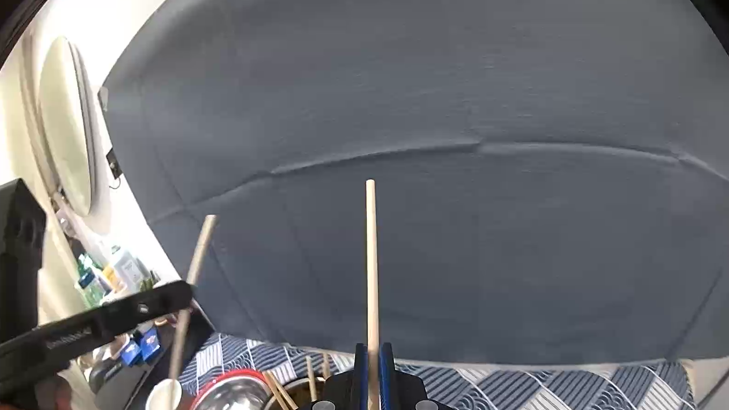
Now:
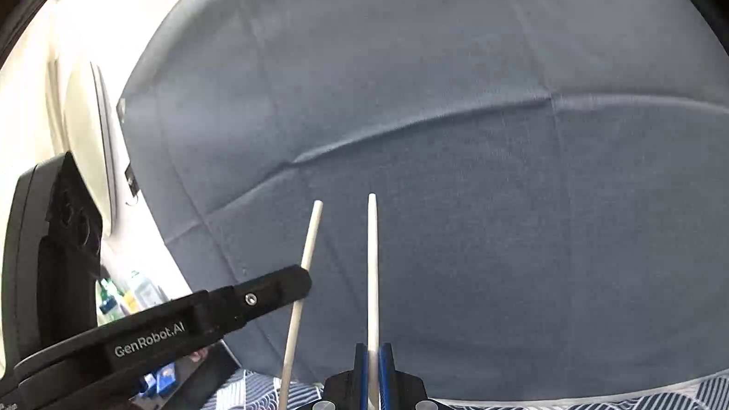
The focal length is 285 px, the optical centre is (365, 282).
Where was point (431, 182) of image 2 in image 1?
[377, 199]
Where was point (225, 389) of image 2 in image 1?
[204, 352]
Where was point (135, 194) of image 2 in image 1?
[117, 177]
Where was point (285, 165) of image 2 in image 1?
[263, 174]
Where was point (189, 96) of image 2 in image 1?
[174, 99]
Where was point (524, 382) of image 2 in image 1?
[454, 347]
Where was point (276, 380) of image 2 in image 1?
[249, 341]
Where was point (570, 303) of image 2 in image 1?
[486, 292]
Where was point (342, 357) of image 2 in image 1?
[306, 322]
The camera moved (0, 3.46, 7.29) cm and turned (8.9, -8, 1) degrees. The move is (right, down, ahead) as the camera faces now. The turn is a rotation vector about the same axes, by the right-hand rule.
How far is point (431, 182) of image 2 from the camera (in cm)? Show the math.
Same point in image 1: (377, 199)
Lens distortion: small
With the camera's turn undone = (377, 199) rotated by (-8.9, 8, -1) degrees = (415, 244)
Shift in y = 244 - 182 = 62 px
Pixels from centre = 244 - 282 = -38 px
Depth = (focal length * move down - pixels from centre * move ahead) / shift = (285 * 3.46 - (-38) * 7.29) / 62 = (986.1 - (-277.02)) / 62 = 1263.12 / 62 = 20.4 cm
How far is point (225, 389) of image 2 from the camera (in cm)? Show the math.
Same point in image 1: (204, 352)
Lens distortion: too large to triangulate
Depth by eye ≈ 51.2 cm
